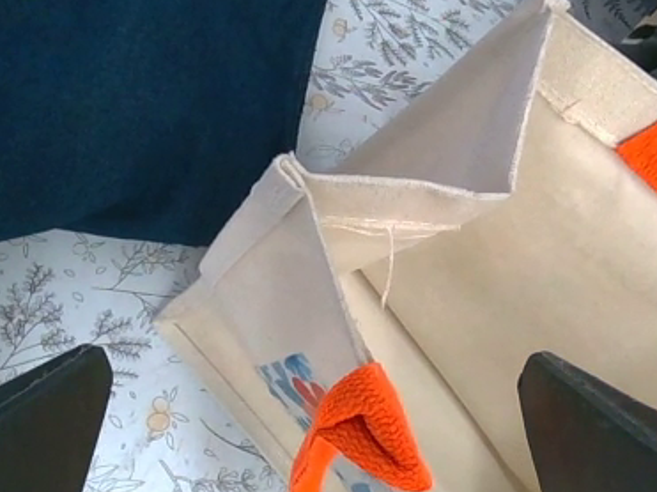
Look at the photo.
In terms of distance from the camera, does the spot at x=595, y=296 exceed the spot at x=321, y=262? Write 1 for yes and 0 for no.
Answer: 1
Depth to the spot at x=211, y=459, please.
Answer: 401 mm
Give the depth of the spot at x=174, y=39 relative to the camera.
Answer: 369 mm
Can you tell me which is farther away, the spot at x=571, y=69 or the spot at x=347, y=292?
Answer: the spot at x=347, y=292
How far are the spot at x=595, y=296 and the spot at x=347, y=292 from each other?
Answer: 159 mm
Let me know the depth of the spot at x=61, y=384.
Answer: 124 mm
